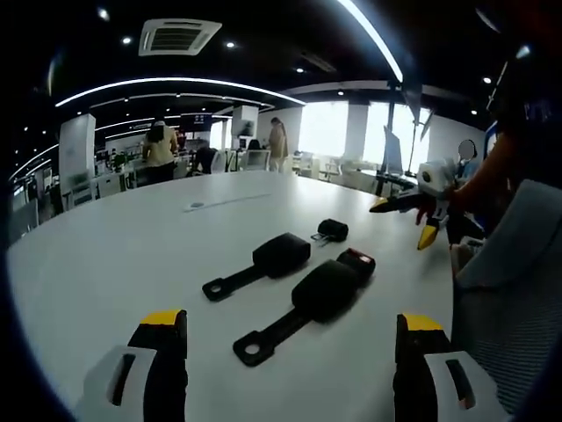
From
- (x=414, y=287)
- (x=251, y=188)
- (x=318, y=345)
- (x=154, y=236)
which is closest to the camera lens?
(x=318, y=345)

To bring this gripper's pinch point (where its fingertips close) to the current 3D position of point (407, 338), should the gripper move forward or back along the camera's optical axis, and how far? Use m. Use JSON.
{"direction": "back", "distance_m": 0.049}

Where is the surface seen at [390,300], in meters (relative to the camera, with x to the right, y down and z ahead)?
(0.133, 0.097, 0.204)

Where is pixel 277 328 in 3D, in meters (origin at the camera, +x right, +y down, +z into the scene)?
(-0.010, 0.098, 0.159)

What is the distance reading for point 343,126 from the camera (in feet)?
13.26

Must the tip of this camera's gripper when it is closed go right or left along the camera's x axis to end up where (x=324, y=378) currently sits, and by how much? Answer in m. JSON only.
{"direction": "right", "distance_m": 0.026}

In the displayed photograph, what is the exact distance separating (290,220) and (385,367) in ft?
1.15

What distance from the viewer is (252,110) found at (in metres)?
5.02

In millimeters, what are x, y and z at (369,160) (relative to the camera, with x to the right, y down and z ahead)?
(1875, -1519, 3868)

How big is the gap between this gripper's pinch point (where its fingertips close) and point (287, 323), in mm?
62

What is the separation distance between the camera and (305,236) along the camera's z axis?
1.162ft

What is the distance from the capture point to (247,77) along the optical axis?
3.47m

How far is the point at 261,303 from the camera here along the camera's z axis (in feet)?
0.64

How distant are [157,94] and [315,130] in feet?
14.75

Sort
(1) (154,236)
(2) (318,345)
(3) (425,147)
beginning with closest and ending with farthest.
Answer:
(2) (318,345)
(1) (154,236)
(3) (425,147)

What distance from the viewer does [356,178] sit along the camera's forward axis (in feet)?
11.21

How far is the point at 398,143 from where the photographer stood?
99.7 cm

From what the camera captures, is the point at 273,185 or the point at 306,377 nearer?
the point at 306,377

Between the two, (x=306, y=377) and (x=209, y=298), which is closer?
(x=306, y=377)

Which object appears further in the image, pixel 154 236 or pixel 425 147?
pixel 425 147

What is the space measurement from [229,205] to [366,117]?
4.48 m

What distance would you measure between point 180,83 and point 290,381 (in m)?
5.29

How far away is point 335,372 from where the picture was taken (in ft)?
0.40

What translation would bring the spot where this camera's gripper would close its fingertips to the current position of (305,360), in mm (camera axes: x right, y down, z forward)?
(11, 60, 18)

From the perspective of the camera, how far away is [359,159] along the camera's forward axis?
13.159 ft

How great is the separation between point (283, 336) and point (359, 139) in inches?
182.73

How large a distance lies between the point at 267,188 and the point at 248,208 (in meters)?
0.25
